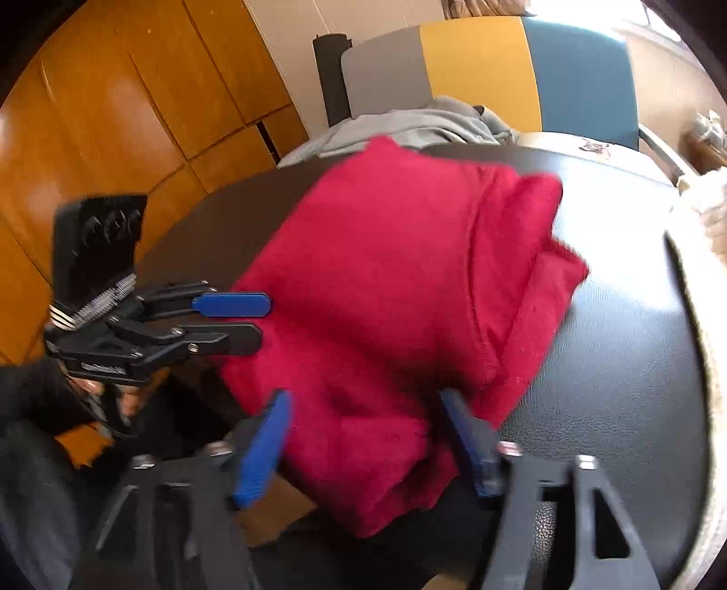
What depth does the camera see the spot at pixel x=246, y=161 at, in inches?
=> About 45.3 in.
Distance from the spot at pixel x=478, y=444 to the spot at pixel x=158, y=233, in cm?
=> About 127.7 cm.
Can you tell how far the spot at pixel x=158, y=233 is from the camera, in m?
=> About 0.904 m.
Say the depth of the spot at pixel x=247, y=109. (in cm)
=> About 105.6 cm.
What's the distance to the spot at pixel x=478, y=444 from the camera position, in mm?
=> About 76 mm.
